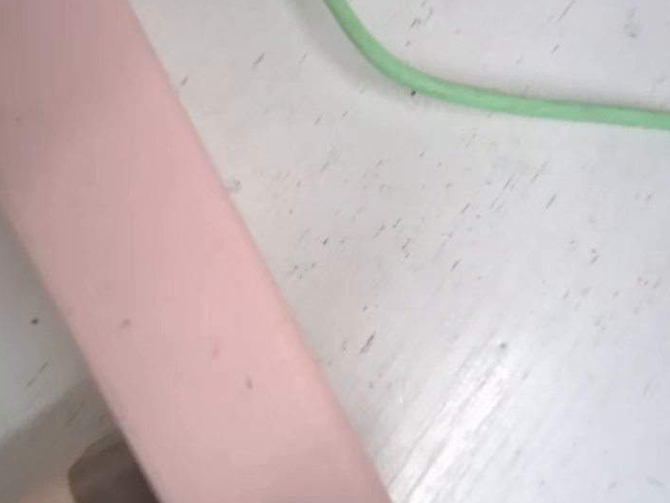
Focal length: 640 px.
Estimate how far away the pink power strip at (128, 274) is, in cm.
8.4
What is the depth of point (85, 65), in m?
0.088
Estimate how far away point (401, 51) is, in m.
0.138
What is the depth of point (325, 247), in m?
0.133
